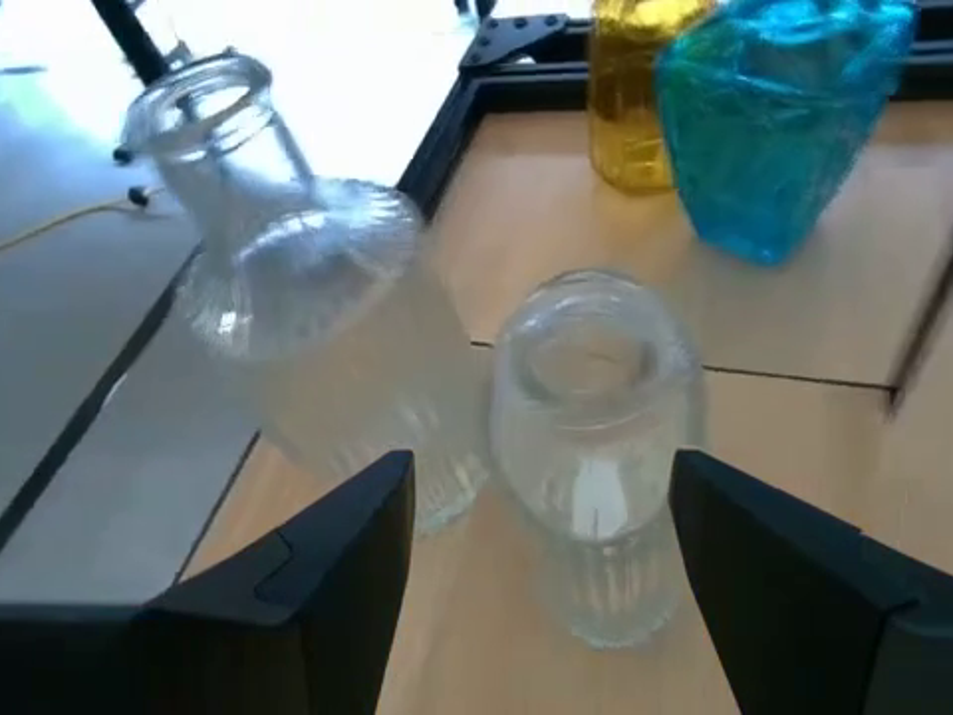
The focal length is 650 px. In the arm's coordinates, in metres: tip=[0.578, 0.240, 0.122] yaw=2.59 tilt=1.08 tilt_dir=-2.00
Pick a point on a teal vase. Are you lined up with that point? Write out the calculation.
Teal vase: pixel (775, 108)
Where the gripper would land if lowered vertically: (589, 623)
Error right in the image ≈ 0.086 m
Error up in the image ≈ 0.155 m
Image right, in the arm's axes = (cos(yaw), sin(yaw)) = (cos(2.59), sin(2.59)) = (-0.852, 0.524)
Image up, in the arm's axes = (-sin(yaw), cos(yaw)) = (-0.524, -0.852)
Move = error right × image right + error up × image up = 0.086 × (-0.852, 0.524) + 0.155 × (-0.524, -0.852) = (-0.154, -0.087) m
Goal = tip + move = (0.578, 0.240) + (-0.154, -0.087) = (0.424, 0.153) m
Distance to move = √((-0.154)² + (-0.087)²) = 0.177 m
Lined up (within 0.02 m)? 0.177 ≥ 0.02, so no
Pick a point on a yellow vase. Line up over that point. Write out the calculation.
Yellow vase: pixel (636, 90)
Where the gripper would land if lowered vertically: (589, 623)
Error right in the image ≈ 0.048 m
Error up in the image ≈ 0.224 m
Image right, in the arm's axes = (cos(yaw), sin(yaw)) = (cos(2.59), sin(2.59)) = (-0.852, 0.524)
Image up, in the arm's axes = (-sin(yaw), cos(yaw)) = (-0.524, -0.852)
Move = error right × image right + error up × image up = 0.048 × (-0.852, 0.524) + 0.224 × (-0.524, -0.852) = (-0.158, -0.166) m
Goal = tip + move = (0.578, 0.240) + (-0.158, -0.166) = (0.420, 0.074) m
Distance to move = √((-0.158)² + (-0.166)²) = 0.229 m
Lined up before moving (within 0.02 m)? 0.229 ≥ 0.02, so no
